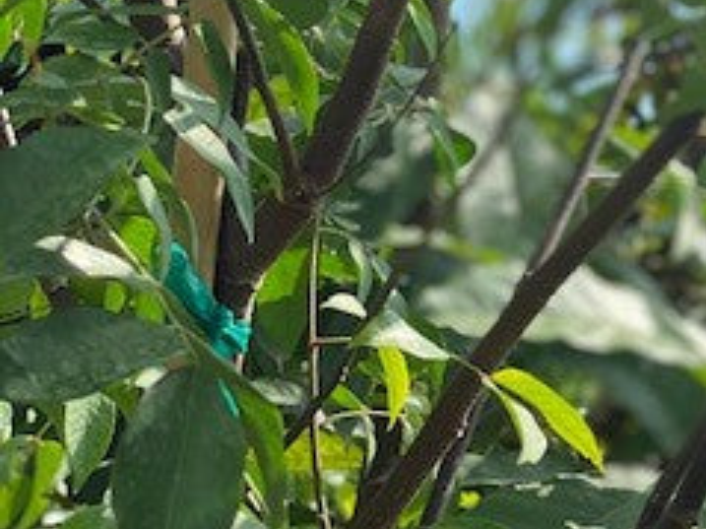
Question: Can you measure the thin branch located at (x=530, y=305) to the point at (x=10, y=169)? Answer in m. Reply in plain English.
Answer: Straight-line distance, the thin branch located at (x=530, y=305) to the point at (x=10, y=169): 0.197 m.

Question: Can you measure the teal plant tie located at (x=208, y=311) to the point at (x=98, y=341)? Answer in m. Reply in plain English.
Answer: Straight-line distance, the teal plant tie located at (x=208, y=311) to the point at (x=98, y=341): 0.188 m.

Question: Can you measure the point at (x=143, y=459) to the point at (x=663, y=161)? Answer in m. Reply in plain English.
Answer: Straight-line distance, the point at (x=143, y=459) to the point at (x=663, y=161): 0.196 m.

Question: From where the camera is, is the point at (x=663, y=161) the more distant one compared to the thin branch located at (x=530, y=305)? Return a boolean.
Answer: False

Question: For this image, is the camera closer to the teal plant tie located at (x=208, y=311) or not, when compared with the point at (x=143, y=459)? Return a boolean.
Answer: False

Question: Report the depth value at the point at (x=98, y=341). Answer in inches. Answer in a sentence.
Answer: The camera is separated from the point at (x=98, y=341) by 47.1 in.

